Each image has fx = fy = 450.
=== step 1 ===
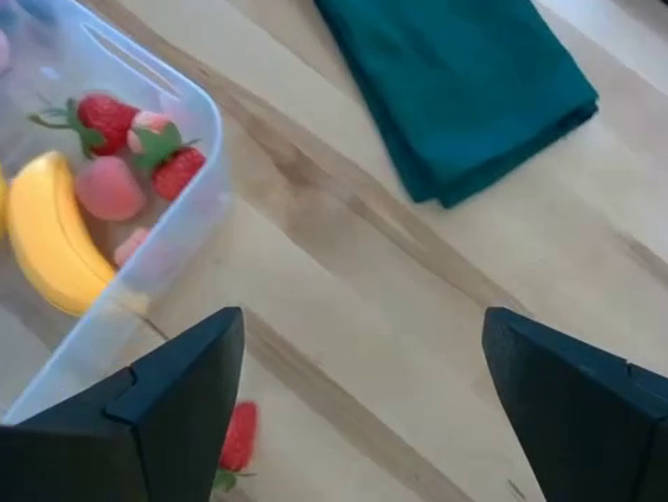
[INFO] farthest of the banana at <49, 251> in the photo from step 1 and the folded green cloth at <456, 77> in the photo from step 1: the folded green cloth
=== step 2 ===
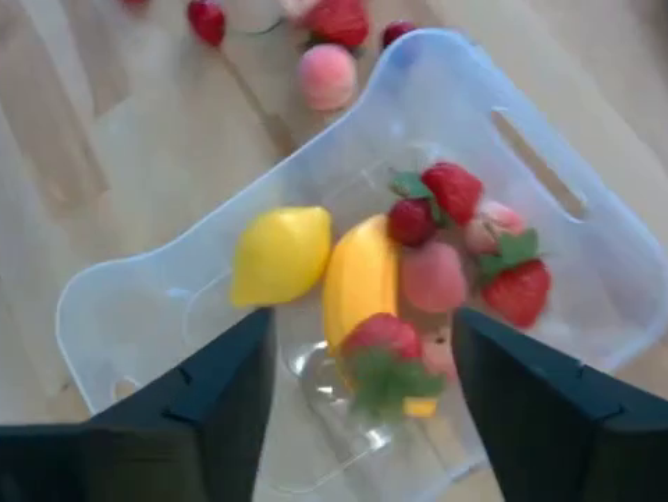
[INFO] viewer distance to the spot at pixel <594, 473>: 6.0 cm
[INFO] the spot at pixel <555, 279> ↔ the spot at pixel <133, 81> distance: 27.6 cm
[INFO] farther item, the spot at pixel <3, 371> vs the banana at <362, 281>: the spot at pixel <3, 371>
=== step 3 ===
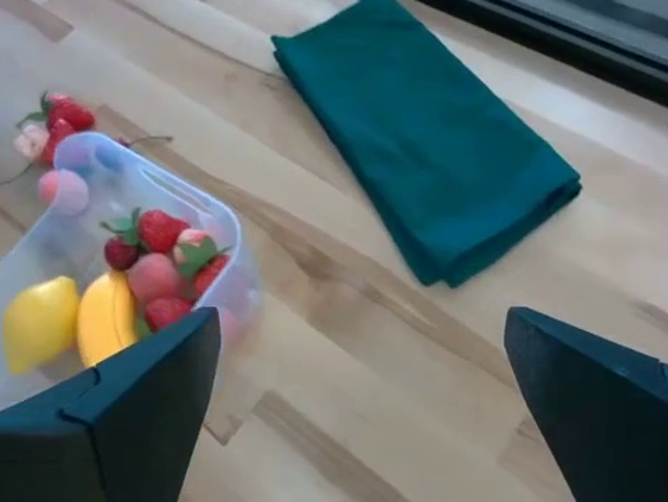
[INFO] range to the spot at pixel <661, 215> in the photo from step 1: 27.0 cm
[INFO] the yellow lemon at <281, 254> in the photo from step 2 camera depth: 21.0 cm
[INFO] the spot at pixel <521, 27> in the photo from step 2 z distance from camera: 25.6 cm
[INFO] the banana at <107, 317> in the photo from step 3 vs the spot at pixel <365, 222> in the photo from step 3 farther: the spot at pixel <365, 222> in the photo from step 3
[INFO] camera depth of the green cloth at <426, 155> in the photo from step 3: 31.9 cm
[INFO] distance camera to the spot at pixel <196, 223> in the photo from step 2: 26.0 cm
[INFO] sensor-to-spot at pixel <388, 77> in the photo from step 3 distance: 34.9 cm
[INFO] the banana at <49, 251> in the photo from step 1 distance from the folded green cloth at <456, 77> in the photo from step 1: 24.1 cm
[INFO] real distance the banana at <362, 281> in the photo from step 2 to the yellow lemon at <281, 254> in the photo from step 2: 3.9 cm
